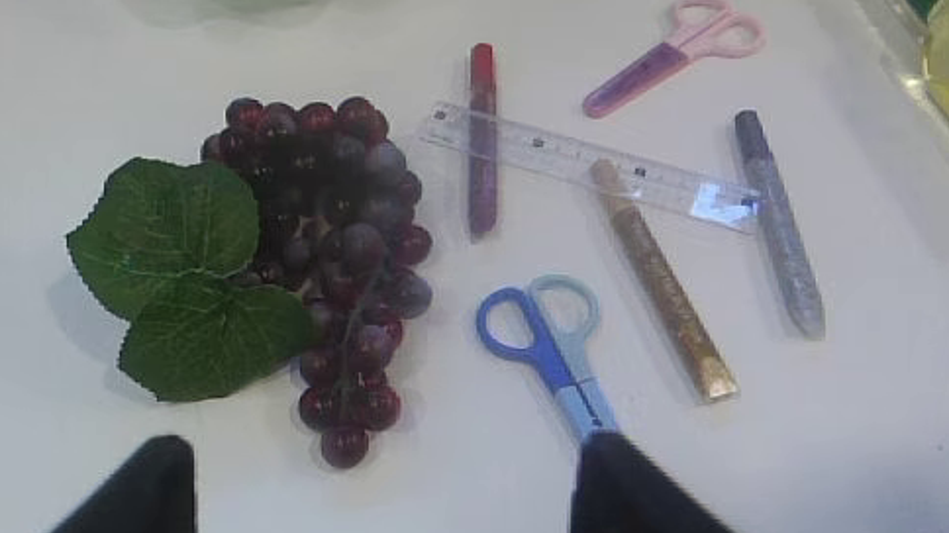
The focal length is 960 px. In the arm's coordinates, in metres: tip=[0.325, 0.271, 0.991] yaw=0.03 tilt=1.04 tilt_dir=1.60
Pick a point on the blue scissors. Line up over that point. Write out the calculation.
Blue scissors: at (557, 351)
Where the gripper would land: below the picture
Gap right in the picture ≈ 0.078 m
Gap up in the picture ≈ 0.165 m
Picture right, in the arm's axes = (cos(yaw), sin(yaw)) = (cos(0.03), sin(0.03)) = (1.000, 0.030)
Picture up, in the arm's axes = (-sin(yaw), cos(yaw)) = (-0.030, 1.000)
Move = gap right * picture right + gap up * picture up = 0.078 * (1.000, 0.030) + 0.165 * (-0.030, 1.000) = (0.073, 0.167) m
New position = tip + move = (0.325, 0.271) + (0.073, 0.167) = (0.398, 0.438) m
Length of the move = sqrt(0.073^2 + 0.167^2) = 0.182 m
Lined up before moving (within 0.02 m)? 0.182 >= 0.02, so no
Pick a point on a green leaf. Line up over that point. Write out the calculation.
Green leaf: at (204, 336)
Where the gripper would land: below the picture
Gap right in the picture ≈ -0.064 m
Gap up in the picture ≈ 0.151 m
Picture right, in the arm's axes = (cos(yaw), sin(yaw)) = (cos(0.03), sin(0.03)) = (1.000, 0.030)
Picture up, in the arm's axes = (-sin(yaw), cos(yaw)) = (-0.030, 1.000)
Move = gap right * picture right + gap up * picture up = -0.064 * (1.000, 0.030) + 0.151 * (-0.030, 1.000) = (-0.069, 0.149) m
New position = tip + move = (0.325, 0.271) + (-0.069, 0.149) = (0.256, 0.420) m
Length of the move = sqrt((-0.069)^2 + 0.149^2) = 0.164 m
Lined up before moving (within 0.02 m)? 0.164 >= 0.02, so no
